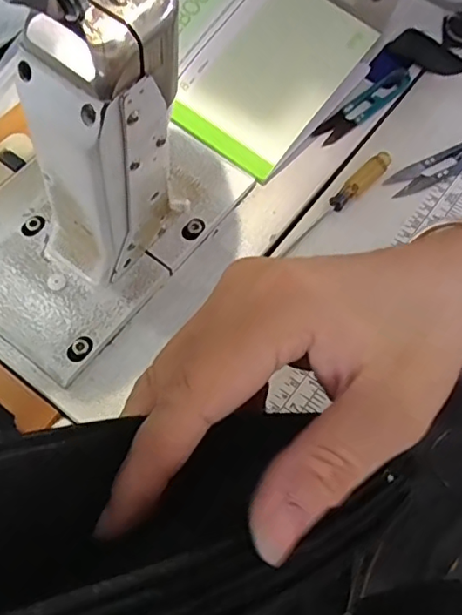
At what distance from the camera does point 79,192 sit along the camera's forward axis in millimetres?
298

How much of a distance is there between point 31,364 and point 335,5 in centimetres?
34.2

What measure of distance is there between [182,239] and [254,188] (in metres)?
0.070

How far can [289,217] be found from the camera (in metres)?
0.412

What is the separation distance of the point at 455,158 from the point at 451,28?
0.133 metres

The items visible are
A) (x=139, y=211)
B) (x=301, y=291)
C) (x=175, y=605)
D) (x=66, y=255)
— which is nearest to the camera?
(x=175, y=605)

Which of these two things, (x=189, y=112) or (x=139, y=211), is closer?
(x=139, y=211)

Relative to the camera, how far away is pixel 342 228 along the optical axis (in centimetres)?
40.7

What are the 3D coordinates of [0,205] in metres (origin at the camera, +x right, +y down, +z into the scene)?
(-0.161, -0.072, 0.391)

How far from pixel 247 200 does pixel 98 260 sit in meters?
0.121

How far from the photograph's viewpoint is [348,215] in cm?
40.8

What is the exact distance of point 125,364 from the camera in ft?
1.172

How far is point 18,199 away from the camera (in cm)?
39.3

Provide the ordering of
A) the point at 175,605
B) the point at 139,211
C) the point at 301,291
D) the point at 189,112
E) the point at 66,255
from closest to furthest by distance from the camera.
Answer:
the point at 175,605 → the point at 301,291 → the point at 139,211 → the point at 66,255 → the point at 189,112

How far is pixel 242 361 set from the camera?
5.90 inches

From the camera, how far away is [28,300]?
0.356 meters

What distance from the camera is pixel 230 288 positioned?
0.552ft

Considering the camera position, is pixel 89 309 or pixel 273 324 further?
pixel 89 309

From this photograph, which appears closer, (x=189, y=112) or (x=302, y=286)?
(x=302, y=286)

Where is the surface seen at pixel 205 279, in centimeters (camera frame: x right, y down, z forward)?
(-1.8, -1.9, 38.4)

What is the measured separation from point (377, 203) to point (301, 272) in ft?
0.902

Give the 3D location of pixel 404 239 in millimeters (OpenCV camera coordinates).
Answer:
(123, -48, 407)

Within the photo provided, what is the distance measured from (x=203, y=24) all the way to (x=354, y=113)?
13.6 cm
